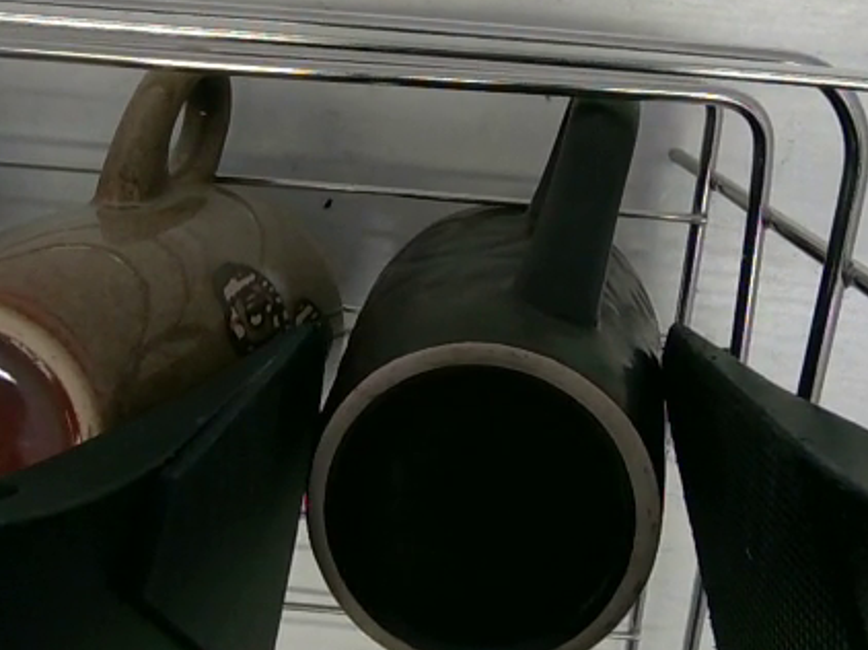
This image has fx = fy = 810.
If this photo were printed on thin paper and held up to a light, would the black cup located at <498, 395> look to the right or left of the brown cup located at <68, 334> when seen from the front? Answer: right
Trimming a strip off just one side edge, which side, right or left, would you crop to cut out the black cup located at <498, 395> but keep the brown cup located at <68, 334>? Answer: right
